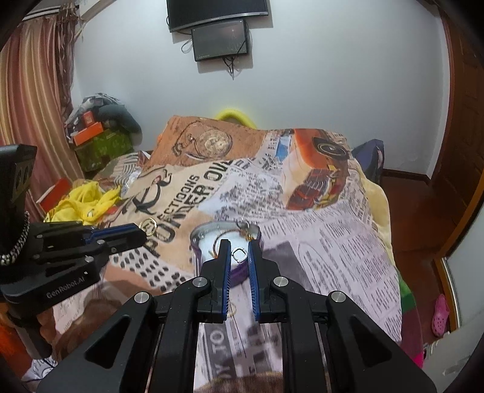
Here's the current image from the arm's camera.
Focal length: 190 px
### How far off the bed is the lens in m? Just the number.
0.207

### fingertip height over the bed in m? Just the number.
0.105

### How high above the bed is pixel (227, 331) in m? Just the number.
0.000

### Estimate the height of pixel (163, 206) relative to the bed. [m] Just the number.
0.015

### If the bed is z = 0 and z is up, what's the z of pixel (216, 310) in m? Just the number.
0.134

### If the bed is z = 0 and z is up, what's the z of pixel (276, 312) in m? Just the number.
0.130

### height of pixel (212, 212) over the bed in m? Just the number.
0.018

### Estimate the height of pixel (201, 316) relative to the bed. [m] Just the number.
0.132

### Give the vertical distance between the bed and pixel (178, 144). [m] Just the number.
0.042

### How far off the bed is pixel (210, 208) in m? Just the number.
0.021

